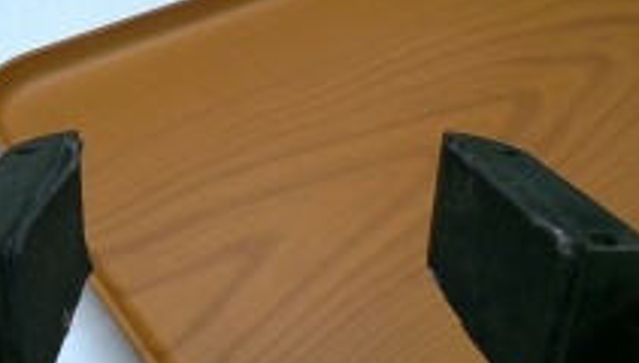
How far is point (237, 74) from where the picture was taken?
0.949ft

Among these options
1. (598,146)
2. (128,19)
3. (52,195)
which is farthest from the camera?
(128,19)

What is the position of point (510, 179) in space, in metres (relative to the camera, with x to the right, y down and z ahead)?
(0.025, 0.000, 0.091)

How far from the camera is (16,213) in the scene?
0.077 meters

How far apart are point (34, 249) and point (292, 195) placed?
16.1cm

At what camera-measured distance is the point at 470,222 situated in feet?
0.318

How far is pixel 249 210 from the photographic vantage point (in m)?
0.229

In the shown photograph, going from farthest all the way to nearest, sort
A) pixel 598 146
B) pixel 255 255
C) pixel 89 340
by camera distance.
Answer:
pixel 598 146, pixel 255 255, pixel 89 340

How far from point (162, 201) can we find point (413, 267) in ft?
0.289

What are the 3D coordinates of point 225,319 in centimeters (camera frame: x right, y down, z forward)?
(-2.8, 4.1, 19.5)

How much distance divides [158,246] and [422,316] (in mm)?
86

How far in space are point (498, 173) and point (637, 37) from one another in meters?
0.287

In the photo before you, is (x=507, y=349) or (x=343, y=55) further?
(x=343, y=55)

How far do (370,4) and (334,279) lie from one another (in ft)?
0.605

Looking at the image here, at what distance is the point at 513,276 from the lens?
8.7 centimetres

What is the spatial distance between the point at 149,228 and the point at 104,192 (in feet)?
0.083

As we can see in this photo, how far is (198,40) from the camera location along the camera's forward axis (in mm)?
308

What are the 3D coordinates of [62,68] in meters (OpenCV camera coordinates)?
(-0.114, -0.051, 0.279)

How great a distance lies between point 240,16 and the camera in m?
0.327

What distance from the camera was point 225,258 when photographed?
212mm

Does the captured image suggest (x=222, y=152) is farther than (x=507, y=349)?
Yes

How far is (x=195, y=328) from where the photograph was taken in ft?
0.627

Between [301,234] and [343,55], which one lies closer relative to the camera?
[301,234]
